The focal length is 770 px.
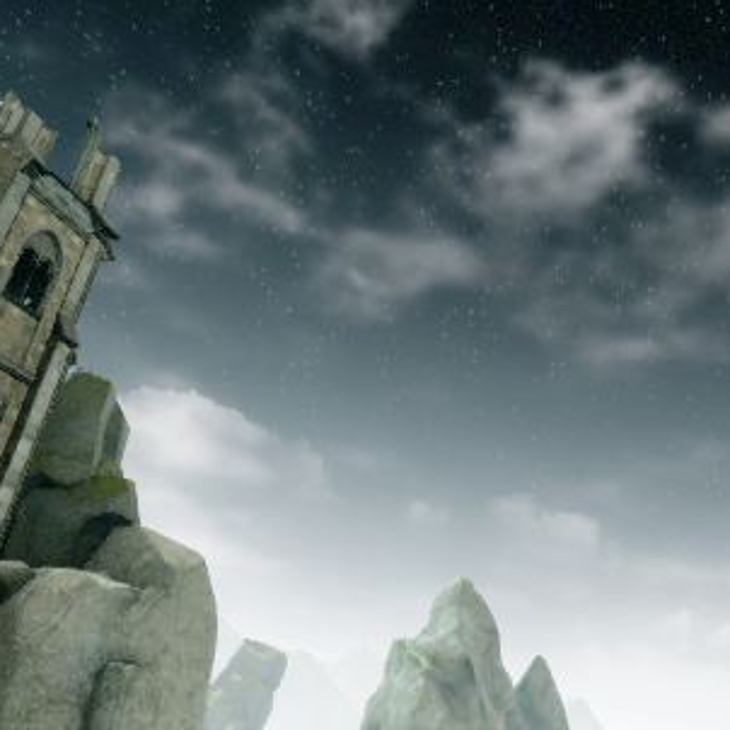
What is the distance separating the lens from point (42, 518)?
2903 cm

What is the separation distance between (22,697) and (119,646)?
11.0ft

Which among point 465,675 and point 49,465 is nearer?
point 49,465

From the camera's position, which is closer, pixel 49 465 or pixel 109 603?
pixel 109 603

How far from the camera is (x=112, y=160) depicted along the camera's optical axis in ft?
106

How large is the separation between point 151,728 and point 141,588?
4.24 m

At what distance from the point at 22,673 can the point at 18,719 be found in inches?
43.5

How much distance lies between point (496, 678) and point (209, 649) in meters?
50.4

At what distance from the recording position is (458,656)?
225 feet

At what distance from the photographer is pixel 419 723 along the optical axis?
2599 inches

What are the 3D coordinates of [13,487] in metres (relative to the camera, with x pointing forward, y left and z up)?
(26.73, 11.86, -4.01)

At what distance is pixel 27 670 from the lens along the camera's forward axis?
21.6 meters

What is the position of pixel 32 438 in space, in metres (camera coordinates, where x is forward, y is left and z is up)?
(27.40, 11.55, -2.46)

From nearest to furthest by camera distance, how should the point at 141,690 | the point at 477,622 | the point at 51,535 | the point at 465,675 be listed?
the point at 141,690 < the point at 51,535 < the point at 465,675 < the point at 477,622

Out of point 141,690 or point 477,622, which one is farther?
point 477,622

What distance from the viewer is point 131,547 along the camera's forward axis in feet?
90.6

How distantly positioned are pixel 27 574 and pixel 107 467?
332 inches

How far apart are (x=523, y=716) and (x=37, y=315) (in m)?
63.9

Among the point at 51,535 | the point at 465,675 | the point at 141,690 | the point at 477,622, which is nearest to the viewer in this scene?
the point at 141,690

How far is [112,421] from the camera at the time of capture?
3328 centimetres

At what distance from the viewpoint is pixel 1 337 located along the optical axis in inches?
1045

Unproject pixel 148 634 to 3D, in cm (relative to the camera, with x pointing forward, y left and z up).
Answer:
(2506, 675, -831)

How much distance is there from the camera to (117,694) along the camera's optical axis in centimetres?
2340
